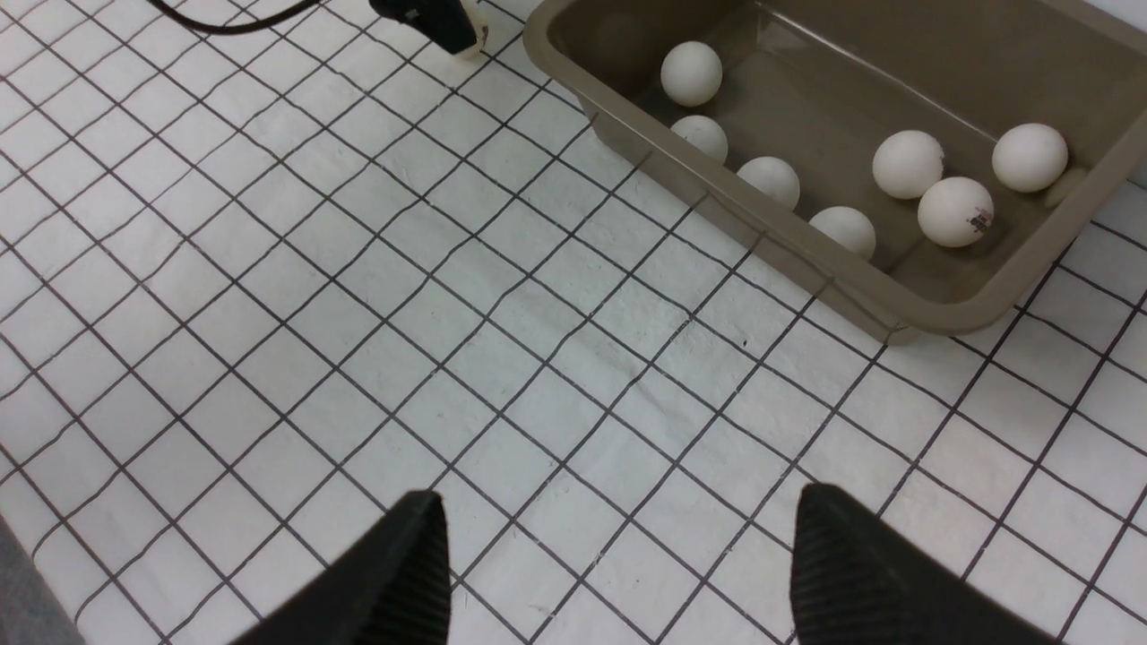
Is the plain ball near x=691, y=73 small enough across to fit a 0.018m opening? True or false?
False
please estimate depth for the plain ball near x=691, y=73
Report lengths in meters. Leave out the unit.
0.522
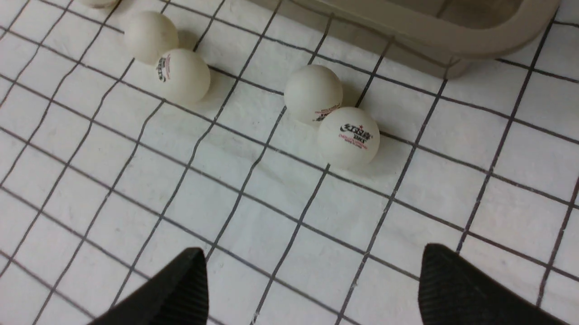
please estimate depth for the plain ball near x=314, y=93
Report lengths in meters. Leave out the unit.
0.265
